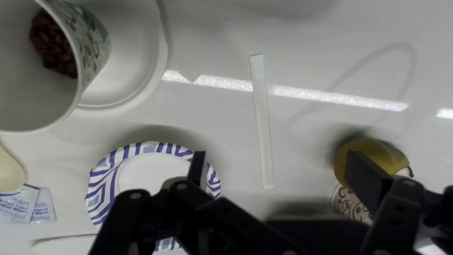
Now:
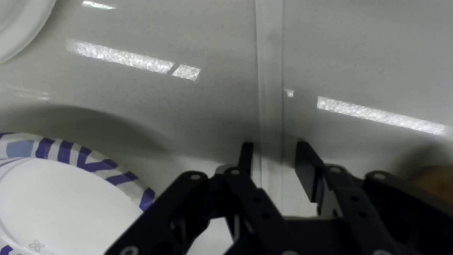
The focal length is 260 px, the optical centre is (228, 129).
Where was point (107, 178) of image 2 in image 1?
[188, 159]
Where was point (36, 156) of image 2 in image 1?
[156, 151]
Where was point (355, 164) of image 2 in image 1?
[311, 141]
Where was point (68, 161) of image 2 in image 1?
[170, 152]
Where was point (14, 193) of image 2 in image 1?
[128, 174]
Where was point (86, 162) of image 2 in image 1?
[179, 152]
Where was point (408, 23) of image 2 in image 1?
[326, 70]
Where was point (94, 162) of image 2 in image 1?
[182, 151]
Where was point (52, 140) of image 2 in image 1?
[163, 143]
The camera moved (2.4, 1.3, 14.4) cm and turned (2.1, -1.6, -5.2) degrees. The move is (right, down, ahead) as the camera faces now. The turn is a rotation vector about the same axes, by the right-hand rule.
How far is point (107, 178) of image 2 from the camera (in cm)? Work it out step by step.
Same point in image 1: (188, 159)
Lens distortion: small
Corrected for the turn = (188, 159) rotated by (-2.1, 1.6, 5.2) degrees = (192, 165)
Shift in x = 192 - 107 = 85 px
Pixels from centre = 192 - 228 = -36 px
Depth = (focal length * move right - pixels from centre * move ahead) / shift = (260 * 2.4 - (-36) * 14.4) / 85 = (624 - (-518.4)) / 85 = 1142.4 / 85 = 13.4 cm
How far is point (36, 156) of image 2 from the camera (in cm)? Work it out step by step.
Same point in image 1: (156, 151)
Lens distortion: small
Corrected for the turn = (156, 151) rotated by (-2.1, 1.6, 5.2) degrees = (161, 154)
Shift in x = 161 - 36 = 125 px
Pixels from centre = 161 - 228 = -67 px
Depth = (focal length * move right - pixels from centre * move ahead) / shift = (260 * 2.4 - (-67) * 14.4) / 125 = (624 - (-964.8)) / 125 = 1588.8 / 125 = 12.7 cm
